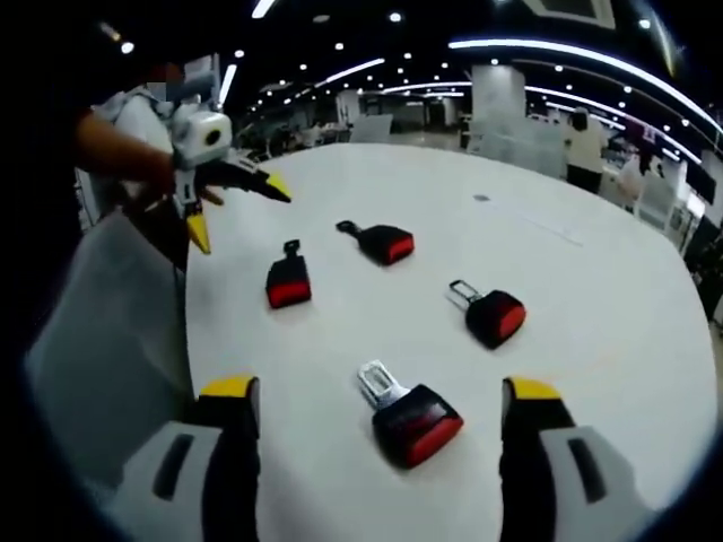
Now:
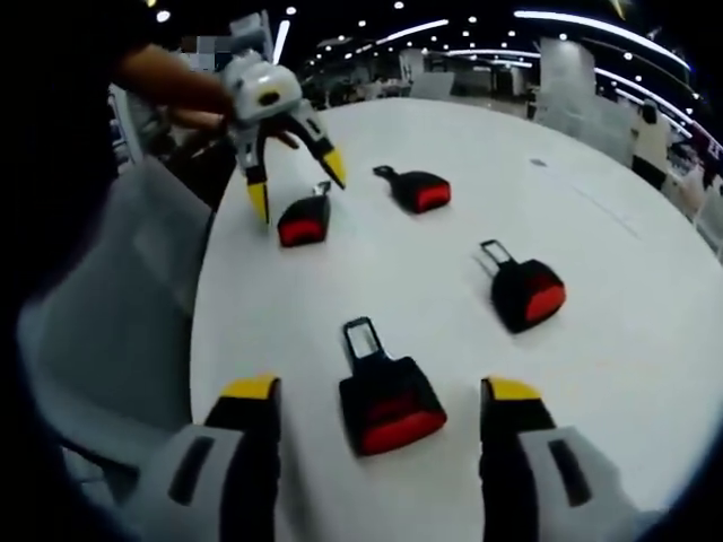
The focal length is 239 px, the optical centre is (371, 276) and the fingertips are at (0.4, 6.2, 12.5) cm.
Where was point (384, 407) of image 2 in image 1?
[416, 425]
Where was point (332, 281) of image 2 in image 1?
[329, 335]
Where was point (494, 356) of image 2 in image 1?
[481, 371]
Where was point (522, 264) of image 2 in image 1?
[486, 296]
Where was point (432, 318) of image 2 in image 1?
[425, 352]
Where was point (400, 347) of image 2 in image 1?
[411, 380]
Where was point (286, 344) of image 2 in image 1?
[303, 397]
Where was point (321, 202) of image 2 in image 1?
[299, 263]
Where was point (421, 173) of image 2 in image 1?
[385, 227]
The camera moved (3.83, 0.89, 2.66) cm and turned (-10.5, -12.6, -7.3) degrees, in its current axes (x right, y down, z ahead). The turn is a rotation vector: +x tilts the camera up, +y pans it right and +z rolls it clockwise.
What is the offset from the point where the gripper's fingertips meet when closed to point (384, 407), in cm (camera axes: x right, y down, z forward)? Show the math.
Same point in image 1: (416, 425)
Lens distortion: large, but it has little effect on this depth
Corrected for the turn = (416, 425) rotated by (10.5, 12.6, 7.3) degrees = (450, 384)
Disparity in x = 450 - 384 = 66 px
Pixels from centre = 450 - 371 = 79 px
Depth = (focal length * move right - pixels from centre * move ahead) / disparity = (239 * 3.83 - 79 * 2.66) / 66 = (915.37 - 210.14) / 66 = 705.23 / 66 = 10.7 cm
Right of the camera: about 0.7 cm
Down from the camera: about 6.6 cm
Offset = (right, down, depth) - fingertips = (0.7, 6.6, 10.7) - (0.4, 6.2, 12.5) = (0.3, 0.4, -1.8) cm
Between the fingers? yes
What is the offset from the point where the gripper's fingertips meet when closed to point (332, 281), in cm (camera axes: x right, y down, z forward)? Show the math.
Same point in image 1: (329, 335)
Lens distortion: small
Corrected for the turn = (329, 335) rotated by (10.5, 12.6, 7.3) degrees = (378, 287)
Disparity in x = 378 - 332 = 46 px
Pixels from centre = 378 - 371 = 7 px
Depth = (focal length * move right - pixels from centre * move ahead) / disparity = (239 * 3.83 - 7 * 2.66) / 46 = (915.37 - 18.62) / 46 = 896.75 / 46 = 19.5 cm
Right of the camera = (x - centre x) * depth / focal length = (332 - 371) * 19.5 / 239 = -3.2 cm
Down from the camera = (y - centre y) * depth / focal length = (281 - 276) * 19.5 / 239 = 0.4 cm
Offset = (right, down, depth) - fingertips = (-3.2, 0.4, 19.5) - (0.4, 6.2, 12.5) = (-3.6, -5.8, 7.0) cm
Between the fingers? no
